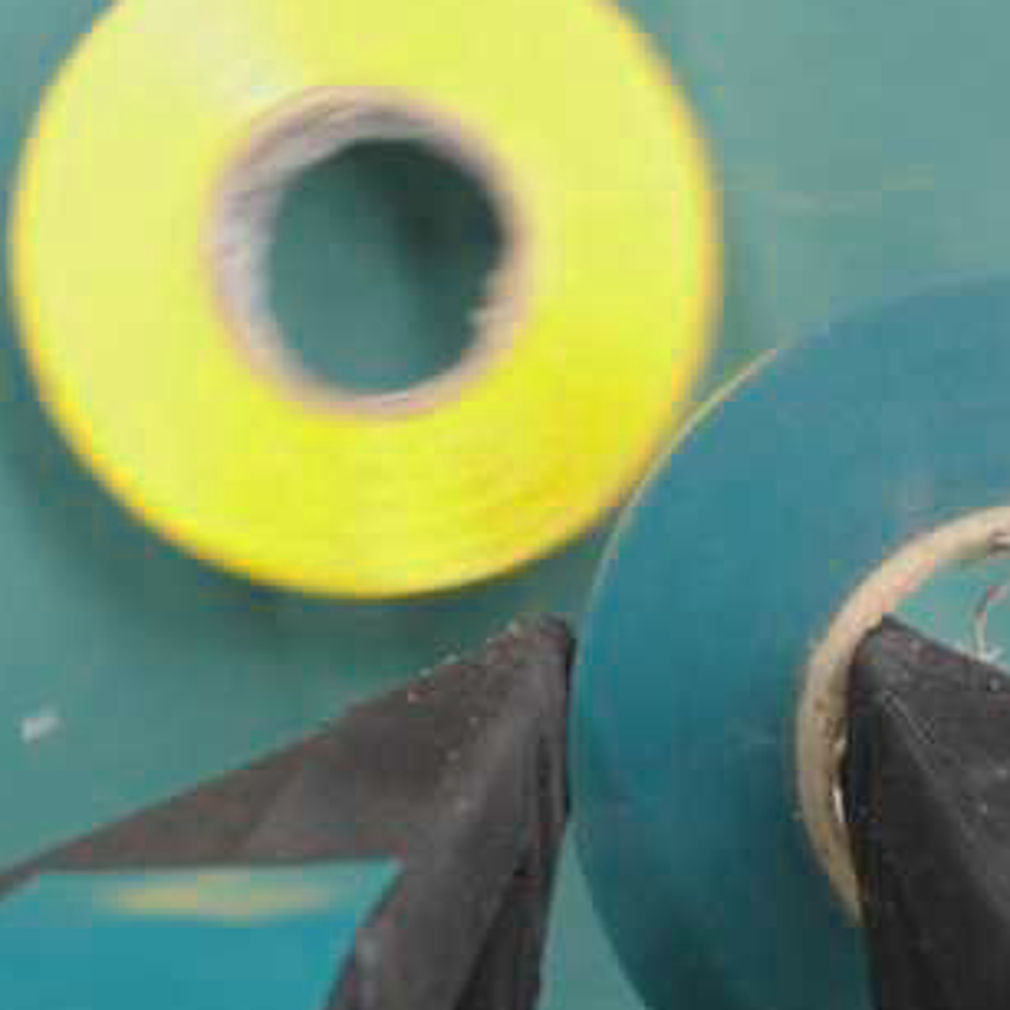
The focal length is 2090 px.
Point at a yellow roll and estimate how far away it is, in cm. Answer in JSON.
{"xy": [294, 37], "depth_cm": 22.4}
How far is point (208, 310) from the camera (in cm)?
22.5
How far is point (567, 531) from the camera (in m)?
0.22
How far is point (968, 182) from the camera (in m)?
0.24
